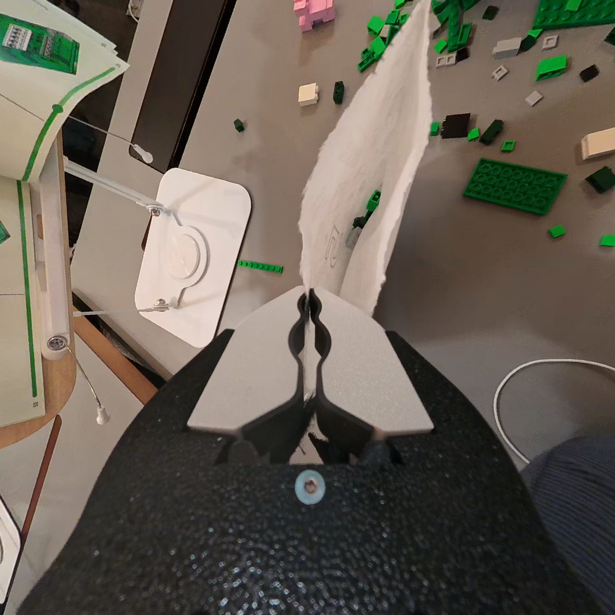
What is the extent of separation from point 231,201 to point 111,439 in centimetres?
38.4

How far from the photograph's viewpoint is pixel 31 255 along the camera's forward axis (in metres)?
0.203

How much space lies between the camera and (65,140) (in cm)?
145.7

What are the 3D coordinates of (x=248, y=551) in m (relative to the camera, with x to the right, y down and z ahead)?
(-0.010, 0.039, 0.042)

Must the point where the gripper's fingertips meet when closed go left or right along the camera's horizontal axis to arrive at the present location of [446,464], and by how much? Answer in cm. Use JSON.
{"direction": "right", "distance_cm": 3.0}

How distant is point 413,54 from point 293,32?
0.289m

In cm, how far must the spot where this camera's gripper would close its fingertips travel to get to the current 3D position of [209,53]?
40.3

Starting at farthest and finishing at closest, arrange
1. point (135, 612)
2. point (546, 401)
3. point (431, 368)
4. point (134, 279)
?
1. point (134, 279)
2. point (546, 401)
3. point (431, 368)
4. point (135, 612)

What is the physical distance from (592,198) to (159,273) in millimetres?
482

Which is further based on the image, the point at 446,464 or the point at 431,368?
the point at 431,368

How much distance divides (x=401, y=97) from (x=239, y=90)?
1.002ft

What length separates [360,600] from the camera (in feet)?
0.123

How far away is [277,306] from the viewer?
109 millimetres

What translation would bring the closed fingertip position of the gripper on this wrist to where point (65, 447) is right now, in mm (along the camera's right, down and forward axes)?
(-404, 243, 286)

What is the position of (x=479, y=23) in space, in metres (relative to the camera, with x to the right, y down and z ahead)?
(0.151, -0.249, 0.226)

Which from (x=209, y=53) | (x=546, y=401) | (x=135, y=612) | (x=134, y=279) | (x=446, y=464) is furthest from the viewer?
(x=134, y=279)

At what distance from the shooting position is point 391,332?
0.096 m

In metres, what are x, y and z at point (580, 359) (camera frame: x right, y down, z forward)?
(0.221, 0.042, 0.208)

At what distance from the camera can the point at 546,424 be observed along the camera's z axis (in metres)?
0.218

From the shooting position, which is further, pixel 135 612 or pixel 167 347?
pixel 167 347

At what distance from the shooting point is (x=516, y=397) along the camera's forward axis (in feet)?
0.741

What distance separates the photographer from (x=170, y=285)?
0.376 metres

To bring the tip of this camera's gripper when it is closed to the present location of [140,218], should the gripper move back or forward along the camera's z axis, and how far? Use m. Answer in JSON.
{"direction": "forward", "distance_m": 0.260}

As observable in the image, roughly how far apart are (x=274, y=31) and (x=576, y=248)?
1.275 ft

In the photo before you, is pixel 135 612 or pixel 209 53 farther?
pixel 209 53

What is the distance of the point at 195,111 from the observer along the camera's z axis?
14.39 inches

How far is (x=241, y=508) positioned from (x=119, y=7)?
2437 millimetres
